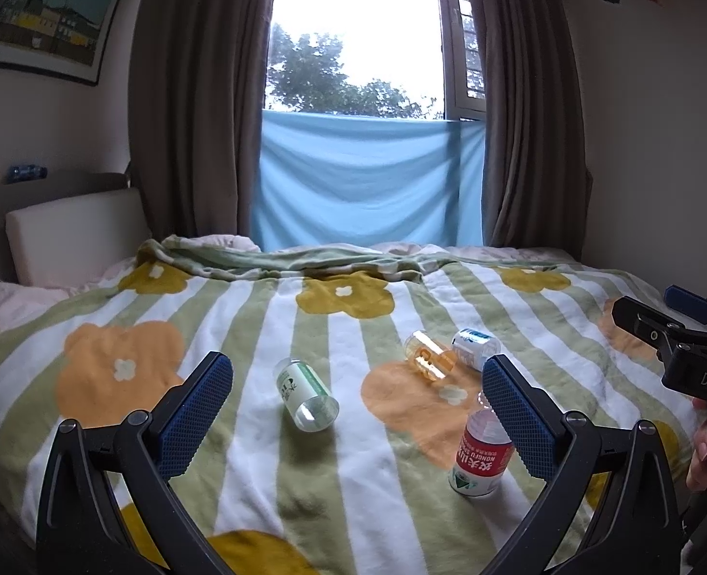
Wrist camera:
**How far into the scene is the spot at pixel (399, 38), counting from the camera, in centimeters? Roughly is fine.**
Around 105 cm.

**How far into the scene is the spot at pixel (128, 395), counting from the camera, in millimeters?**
I'd say 343 mm.

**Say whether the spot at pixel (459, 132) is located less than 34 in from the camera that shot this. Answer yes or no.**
No.

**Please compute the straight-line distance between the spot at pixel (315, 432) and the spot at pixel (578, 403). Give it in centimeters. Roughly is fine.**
My estimate is 41 cm.

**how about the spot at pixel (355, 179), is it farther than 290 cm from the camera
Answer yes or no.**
No.

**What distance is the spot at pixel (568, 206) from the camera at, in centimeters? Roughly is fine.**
It's about 116 cm away.

